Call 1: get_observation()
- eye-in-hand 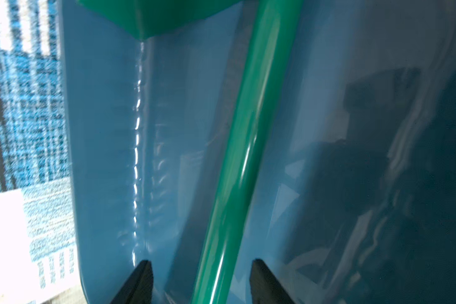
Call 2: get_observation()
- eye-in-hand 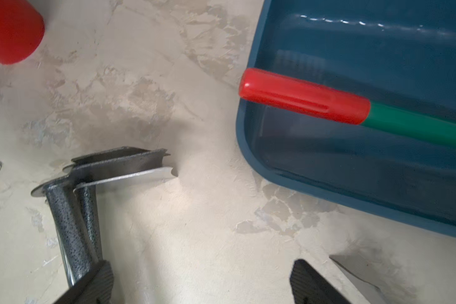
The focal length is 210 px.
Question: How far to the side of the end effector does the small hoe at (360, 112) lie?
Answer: Right 13.7 cm.

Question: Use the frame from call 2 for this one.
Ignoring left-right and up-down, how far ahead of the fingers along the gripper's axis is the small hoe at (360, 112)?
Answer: 11.8 cm.

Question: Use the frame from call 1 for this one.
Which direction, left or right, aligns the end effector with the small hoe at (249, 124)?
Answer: Right.

